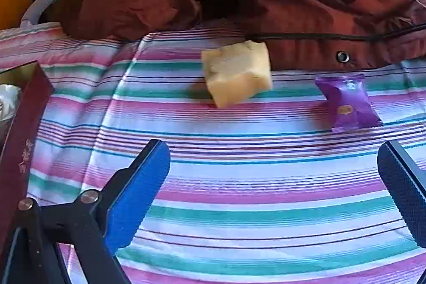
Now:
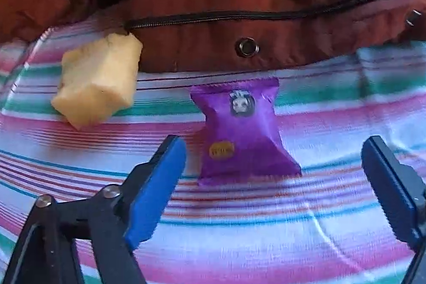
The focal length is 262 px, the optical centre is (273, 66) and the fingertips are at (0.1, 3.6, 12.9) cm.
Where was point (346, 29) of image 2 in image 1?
[397, 48]
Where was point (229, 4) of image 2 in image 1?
[330, 29]
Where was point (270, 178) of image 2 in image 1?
[365, 129]
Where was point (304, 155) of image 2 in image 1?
[382, 117]
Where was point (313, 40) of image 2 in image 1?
[379, 54]
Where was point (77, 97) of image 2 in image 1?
[234, 82]
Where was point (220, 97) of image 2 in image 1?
[337, 83]
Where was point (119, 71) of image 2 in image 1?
[264, 66]
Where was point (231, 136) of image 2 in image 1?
[350, 103]
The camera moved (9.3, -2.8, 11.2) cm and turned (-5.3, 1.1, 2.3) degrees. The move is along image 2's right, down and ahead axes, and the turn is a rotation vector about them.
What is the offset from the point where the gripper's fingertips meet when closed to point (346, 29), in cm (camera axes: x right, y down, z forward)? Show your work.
Same point in image 1: (397, 48)
Lens distortion: too large to triangulate
Depth: about 18.1 cm
Right of the camera: about 5.2 cm
Down from the camera: about -2.6 cm
Offset = (right, down, depth) - fingertips = (5.2, -2.6, 18.1) - (0.1, 3.6, 12.9) = (5.1, -6.2, 5.2) cm
Between the fingers? no
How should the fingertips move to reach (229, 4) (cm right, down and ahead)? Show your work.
Same point in image 1: (330, 29)
Lens distortion: small
Without the rotation = (330, 29) rotated by (5.3, -1.1, -2.3) degrees = (324, 2)
Disparity in x = 324 - 229 = 95 px
Pixels from centre = 324 - 273 = 51 px
Depth = (focal length * move right - pixels from centre * move ahead) / disparity = (262 * 9.3 - 51 * 11.2) / 95 = (2436.6 - 571.2) / 95 = 1865.4 / 95 = 19.6 cm
Right of the camera: about -3.4 cm
Down from the camera: about -4.8 cm
Offset = (right, down, depth) - fingertips = (-3.4, -4.8, 19.6) - (0.1, 3.6, 12.9) = (-3.5, -8.4, 6.7) cm
Between the fingers? no
